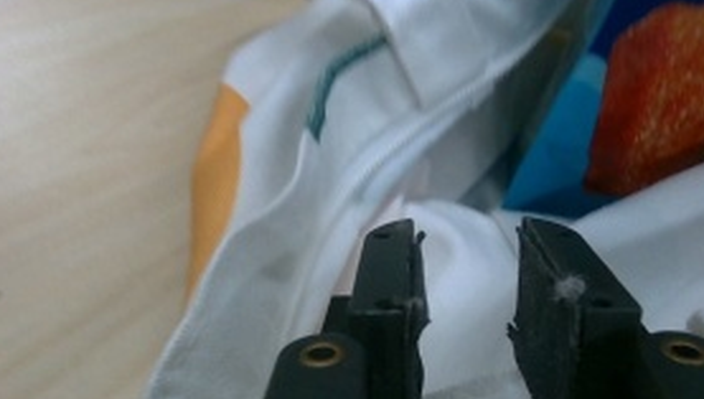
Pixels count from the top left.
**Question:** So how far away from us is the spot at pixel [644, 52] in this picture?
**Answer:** about 14.5 cm

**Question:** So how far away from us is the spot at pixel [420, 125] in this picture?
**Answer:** about 17.7 cm

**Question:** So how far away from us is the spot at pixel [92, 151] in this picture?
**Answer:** about 21.7 cm

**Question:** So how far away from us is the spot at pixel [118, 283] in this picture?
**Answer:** about 18.8 cm

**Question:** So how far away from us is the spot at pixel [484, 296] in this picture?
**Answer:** about 15.8 cm

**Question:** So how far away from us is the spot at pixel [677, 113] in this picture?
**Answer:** about 15.8 cm

